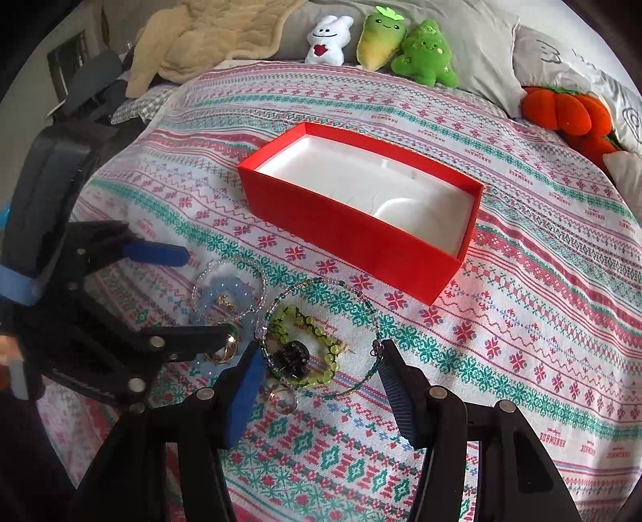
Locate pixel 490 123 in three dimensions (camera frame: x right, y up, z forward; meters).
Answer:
(0.272, 0.256, 0.267)

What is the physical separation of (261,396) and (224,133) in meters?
0.34

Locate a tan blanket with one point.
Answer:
(208, 36)

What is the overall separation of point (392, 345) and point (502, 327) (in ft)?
0.38

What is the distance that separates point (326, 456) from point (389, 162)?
0.22m

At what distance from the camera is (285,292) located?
0.17m

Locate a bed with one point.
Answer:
[541, 280]

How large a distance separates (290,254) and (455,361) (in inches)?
5.77

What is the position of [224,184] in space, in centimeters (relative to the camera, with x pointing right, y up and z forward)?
(-10.7, 10.7, 24.2)

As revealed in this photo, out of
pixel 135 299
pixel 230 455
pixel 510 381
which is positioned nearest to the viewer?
pixel 230 455

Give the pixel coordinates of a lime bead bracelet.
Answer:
[331,358]

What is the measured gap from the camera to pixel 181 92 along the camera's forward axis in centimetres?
47.6

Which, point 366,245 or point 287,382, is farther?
point 366,245

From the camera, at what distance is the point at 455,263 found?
122 mm

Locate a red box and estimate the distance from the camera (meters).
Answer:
[353,237], 0.161 meters

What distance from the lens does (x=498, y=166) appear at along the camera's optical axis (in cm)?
24.6

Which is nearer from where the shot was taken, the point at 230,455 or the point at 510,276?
the point at 230,455

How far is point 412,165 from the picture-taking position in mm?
182

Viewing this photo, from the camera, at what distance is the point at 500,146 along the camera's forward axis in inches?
9.87

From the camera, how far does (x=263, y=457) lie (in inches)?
4.37

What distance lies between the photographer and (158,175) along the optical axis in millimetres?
245
